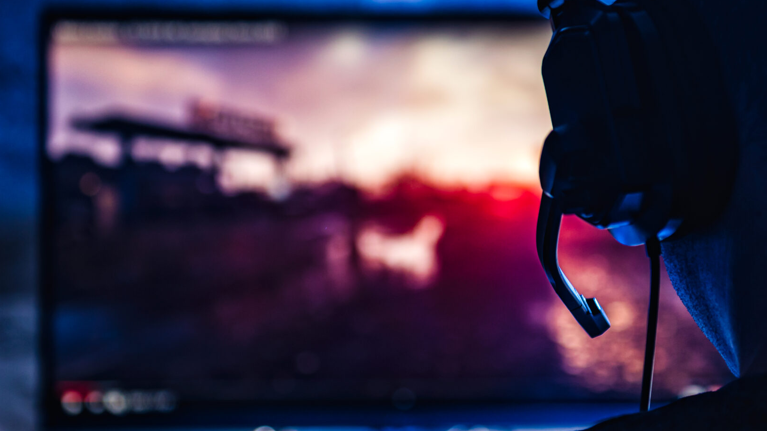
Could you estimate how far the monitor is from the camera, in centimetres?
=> 56.4 centimetres
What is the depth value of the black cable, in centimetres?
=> 31.3 centimetres
